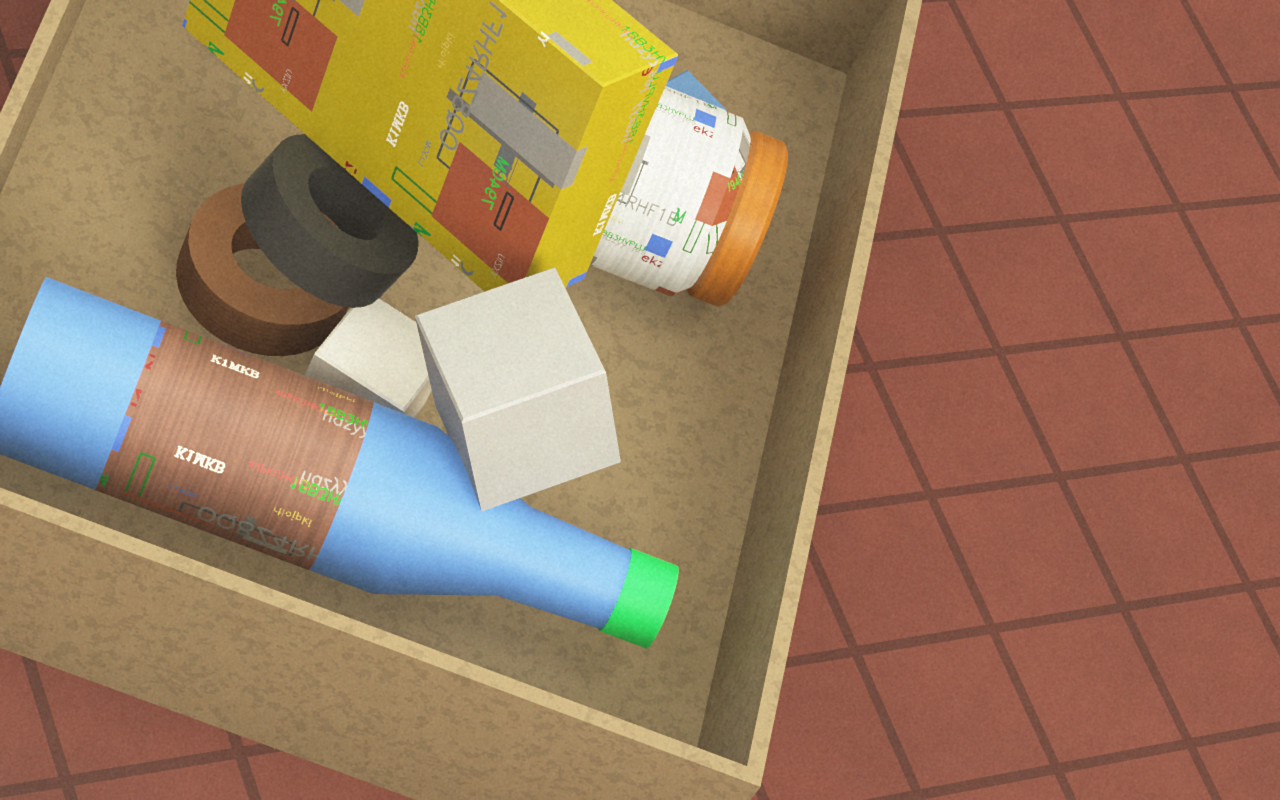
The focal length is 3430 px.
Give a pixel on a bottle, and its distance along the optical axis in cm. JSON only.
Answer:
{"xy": [295, 469], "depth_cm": 111.1}

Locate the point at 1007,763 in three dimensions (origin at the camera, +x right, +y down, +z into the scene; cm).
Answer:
(13.0, 12.9, 121.4)

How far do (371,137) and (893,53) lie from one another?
0.236m

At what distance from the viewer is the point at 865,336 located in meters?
1.310

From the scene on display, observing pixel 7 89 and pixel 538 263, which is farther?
pixel 7 89

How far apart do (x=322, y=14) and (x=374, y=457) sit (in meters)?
0.157

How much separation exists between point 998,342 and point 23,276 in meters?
0.382

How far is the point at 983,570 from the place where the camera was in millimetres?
1262

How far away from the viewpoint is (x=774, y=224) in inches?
52.10

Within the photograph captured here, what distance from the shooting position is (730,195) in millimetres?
1235

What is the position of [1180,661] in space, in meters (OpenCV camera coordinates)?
(0.200, 0.097, 1.269)

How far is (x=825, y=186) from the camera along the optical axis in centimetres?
133.6

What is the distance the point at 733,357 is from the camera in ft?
4.189

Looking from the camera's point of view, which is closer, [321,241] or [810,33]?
[321,241]

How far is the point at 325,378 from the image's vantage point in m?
1.170

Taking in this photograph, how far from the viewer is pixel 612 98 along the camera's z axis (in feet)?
3.611

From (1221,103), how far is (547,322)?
45.3cm

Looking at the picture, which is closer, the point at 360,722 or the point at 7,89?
the point at 360,722
